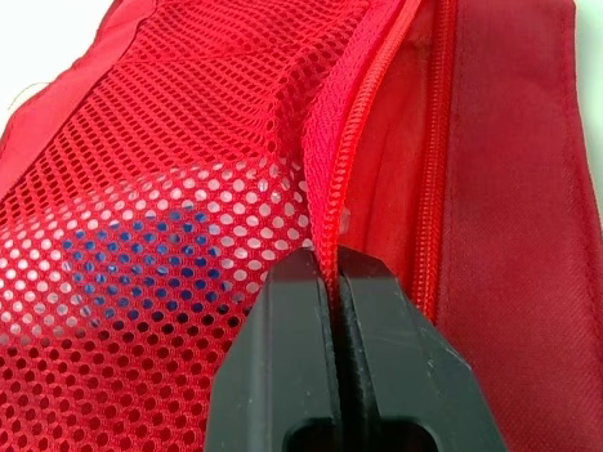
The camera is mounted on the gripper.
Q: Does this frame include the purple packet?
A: Nope.
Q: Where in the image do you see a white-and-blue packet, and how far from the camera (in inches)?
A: (105, 254), 4.7 inches
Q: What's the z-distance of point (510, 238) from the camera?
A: 4.5 inches from the camera.
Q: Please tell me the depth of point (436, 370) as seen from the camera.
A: The camera is 2.5 inches from point (436, 370).
